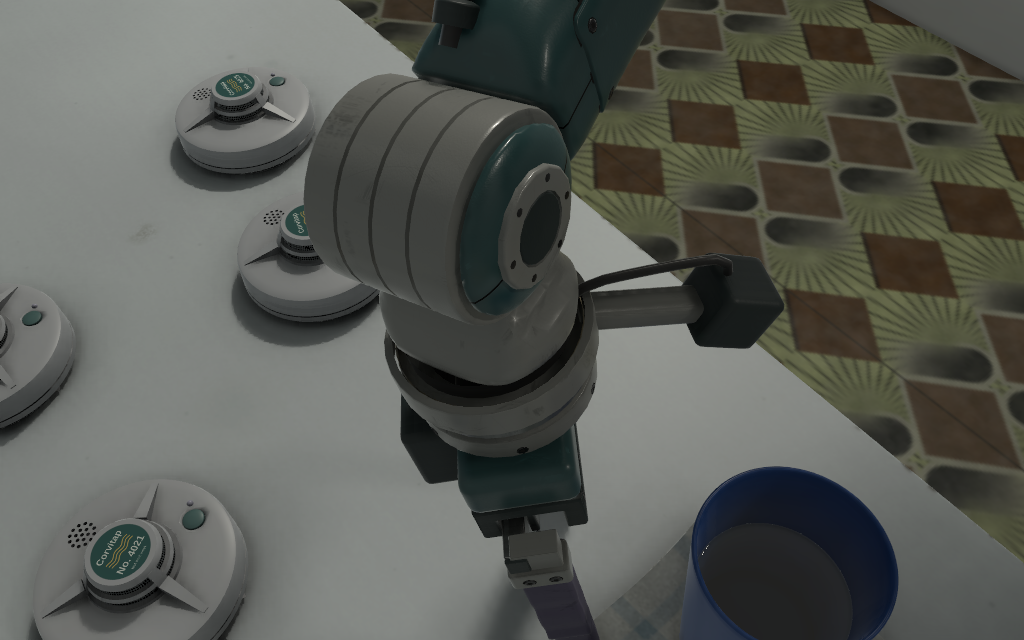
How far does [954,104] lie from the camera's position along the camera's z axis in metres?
2.066

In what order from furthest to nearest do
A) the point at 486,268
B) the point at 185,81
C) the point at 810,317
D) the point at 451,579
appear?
the point at 810,317 > the point at 185,81 > the point at 451,579 > the point at 486,268

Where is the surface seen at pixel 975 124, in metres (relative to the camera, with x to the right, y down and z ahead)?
(1.050, -0.443, 2.021)

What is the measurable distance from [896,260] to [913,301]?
105 millimetres

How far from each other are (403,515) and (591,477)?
0.333ft

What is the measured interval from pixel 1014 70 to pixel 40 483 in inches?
89.84

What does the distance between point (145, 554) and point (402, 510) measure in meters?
0.126

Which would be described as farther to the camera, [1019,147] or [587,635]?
[1019,147]

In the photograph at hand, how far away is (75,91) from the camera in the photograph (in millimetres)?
696

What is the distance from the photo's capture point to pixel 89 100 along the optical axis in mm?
688

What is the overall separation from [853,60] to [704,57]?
1.179 ft

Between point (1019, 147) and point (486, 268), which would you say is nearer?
point (486, 268)

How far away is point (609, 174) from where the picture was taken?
1.953 meters

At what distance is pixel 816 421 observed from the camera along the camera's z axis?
0.496 m

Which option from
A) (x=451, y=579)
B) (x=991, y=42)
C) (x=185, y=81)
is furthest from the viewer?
(x=991, y=42)

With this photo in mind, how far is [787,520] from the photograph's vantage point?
1.219 ft

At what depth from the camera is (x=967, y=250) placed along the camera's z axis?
1789 millimetres

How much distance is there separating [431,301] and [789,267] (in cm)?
165.2

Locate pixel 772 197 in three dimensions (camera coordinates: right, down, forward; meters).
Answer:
(0.553, -0.260, 1.896)

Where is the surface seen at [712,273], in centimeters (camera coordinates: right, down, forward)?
(6.5, -1.5, 28.9)

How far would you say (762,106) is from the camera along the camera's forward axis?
208.0cm

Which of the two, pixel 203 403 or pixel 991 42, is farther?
pixel 991 42

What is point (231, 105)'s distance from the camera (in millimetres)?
620
